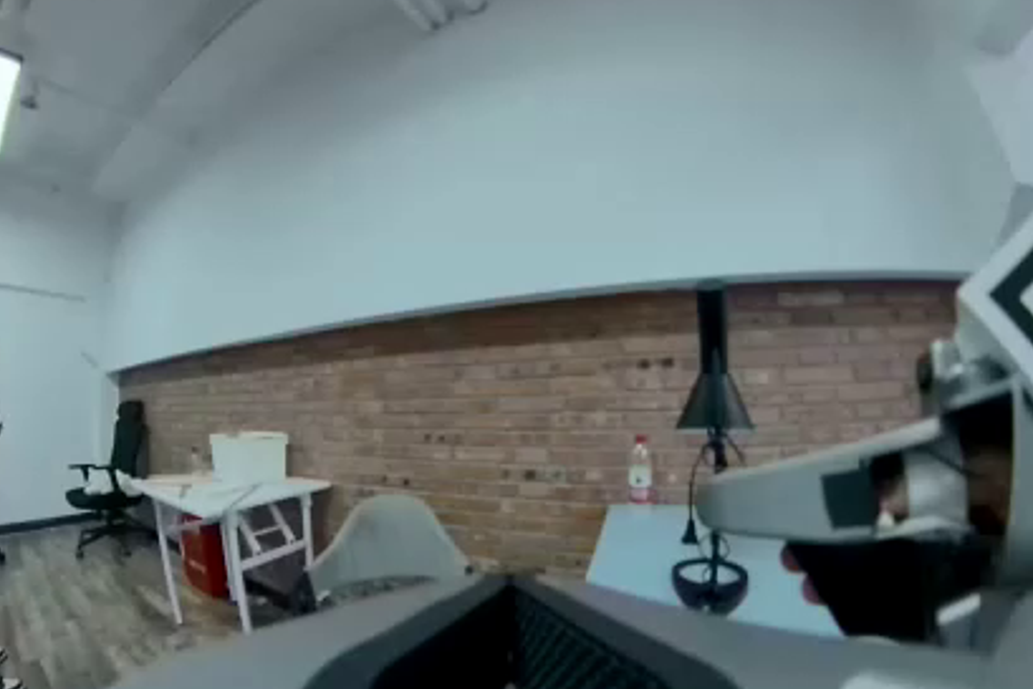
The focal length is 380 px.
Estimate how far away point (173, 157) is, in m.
2.169
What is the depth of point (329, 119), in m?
1.500
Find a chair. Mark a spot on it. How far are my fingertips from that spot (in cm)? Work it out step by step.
Where the fingertips would meet: at (523, 569), depth: about 11.0 cm
Chair: at (382, 541), depth: about 118.9 cm
Ahead = object depth - fingertip depth = 118.9 - 11.0 = 107.9 cm
Right of the fingertips: about -38.9 cm
Down from the fingertips: about 43.4 cm
Straight-line distance = sqrt(ahead^2 + right^2 + down^2) = sqrt(107.9^2 + (-38.9)^2 + 43.4^2) = 122.6 cm
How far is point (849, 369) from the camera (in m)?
0.911
